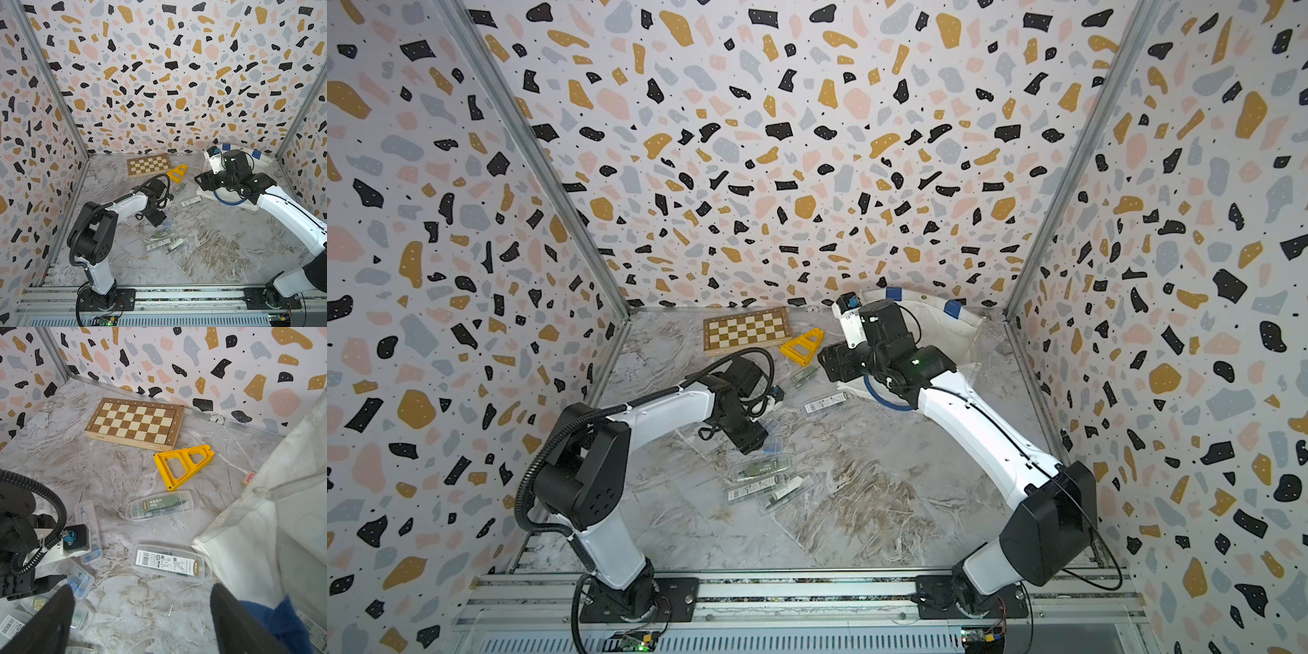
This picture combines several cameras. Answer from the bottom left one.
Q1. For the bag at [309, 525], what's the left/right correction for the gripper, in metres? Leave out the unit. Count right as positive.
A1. 0.256

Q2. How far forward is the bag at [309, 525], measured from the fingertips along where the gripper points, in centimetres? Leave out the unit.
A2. 17.0

